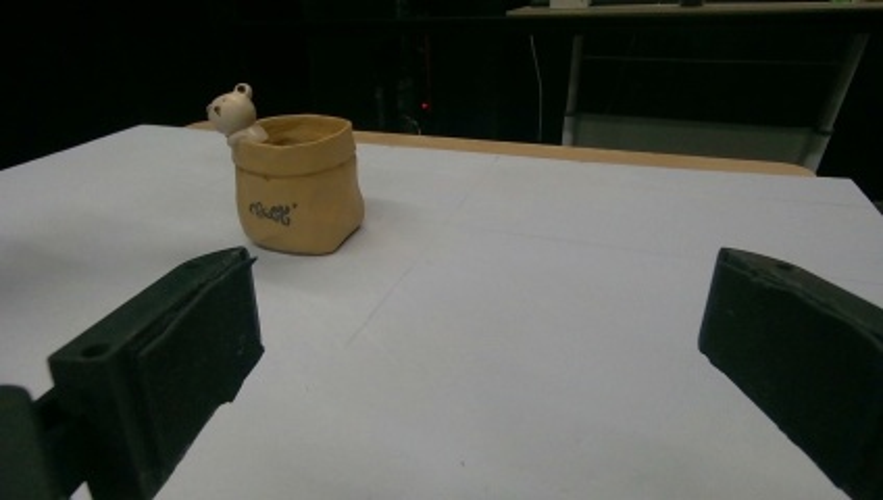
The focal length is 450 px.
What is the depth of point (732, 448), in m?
0.168
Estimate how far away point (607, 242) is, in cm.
30.0
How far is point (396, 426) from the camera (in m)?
0.185
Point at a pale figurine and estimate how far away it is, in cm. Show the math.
Position in the image: (232, 109)
Opposite edges: (215, 124), (254, 111)
Apparent span = √((254 - 215)² + (124 - 111)²) = 41 px
Physical span ≈ 2.4 cm
Distance = focal length × physical span / apparent span = 450 × 2.4 / 41 = 26.3 cm
